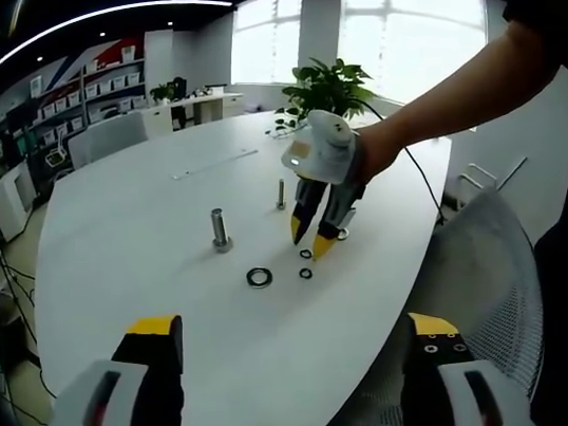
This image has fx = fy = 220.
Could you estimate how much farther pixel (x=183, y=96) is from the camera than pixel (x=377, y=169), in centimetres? 264.6
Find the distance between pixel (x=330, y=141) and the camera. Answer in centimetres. 19.9
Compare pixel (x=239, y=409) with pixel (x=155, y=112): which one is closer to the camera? pixel (x=239, y=409)
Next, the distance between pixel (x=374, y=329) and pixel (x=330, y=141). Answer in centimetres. 21.7
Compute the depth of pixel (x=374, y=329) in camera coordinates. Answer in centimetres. 22.5
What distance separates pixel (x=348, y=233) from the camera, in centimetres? 37.7
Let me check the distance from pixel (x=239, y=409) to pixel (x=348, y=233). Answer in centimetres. 31.6
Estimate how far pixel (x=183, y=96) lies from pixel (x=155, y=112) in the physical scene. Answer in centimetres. 102.0
